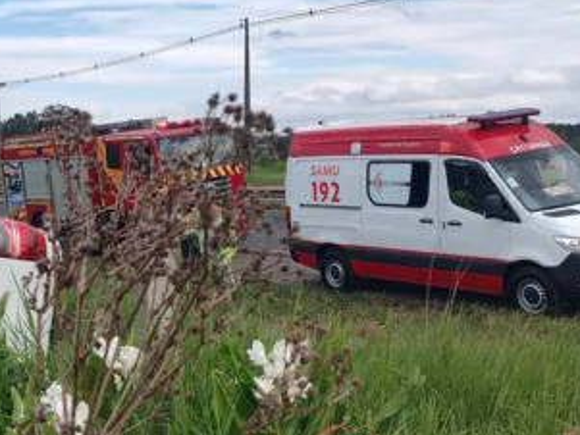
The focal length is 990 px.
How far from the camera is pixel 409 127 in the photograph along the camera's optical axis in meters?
13.1

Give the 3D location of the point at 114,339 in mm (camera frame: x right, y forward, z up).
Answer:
(-409, 2285, -288)

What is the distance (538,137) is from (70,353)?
1104 centimetres

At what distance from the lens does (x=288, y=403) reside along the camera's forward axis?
7.62 feet

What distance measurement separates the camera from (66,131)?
7.50ft

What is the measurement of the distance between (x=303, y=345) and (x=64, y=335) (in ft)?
1.93

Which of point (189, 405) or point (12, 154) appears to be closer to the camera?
point (189, 405)

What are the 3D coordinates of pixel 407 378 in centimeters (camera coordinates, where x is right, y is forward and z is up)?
(45, 402, -63)

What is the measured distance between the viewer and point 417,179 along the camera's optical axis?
507 inches

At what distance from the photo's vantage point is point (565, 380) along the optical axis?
550 centimetres

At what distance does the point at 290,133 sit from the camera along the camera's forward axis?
2327mm

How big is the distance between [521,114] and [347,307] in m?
3.47

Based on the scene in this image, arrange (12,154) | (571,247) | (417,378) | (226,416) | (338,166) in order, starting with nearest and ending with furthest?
1. (226,416)
2. (417,378)
3. (571,247)
4. (338,166)
5. (12,154)

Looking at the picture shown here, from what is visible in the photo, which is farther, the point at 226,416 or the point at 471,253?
the point at 471,253

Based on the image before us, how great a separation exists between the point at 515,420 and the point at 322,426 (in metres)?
1.87

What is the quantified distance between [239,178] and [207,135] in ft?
0.73

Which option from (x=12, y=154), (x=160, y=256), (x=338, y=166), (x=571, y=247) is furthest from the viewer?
(x=12, y=154)

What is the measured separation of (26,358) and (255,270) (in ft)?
4.60

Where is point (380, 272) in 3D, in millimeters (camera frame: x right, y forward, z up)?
(1158, 13299, -717)

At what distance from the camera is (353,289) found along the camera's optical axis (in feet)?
45.4

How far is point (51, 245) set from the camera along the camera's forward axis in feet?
6.83

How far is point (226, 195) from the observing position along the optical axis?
7.22ft

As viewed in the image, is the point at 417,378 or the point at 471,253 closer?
the point at 417,378
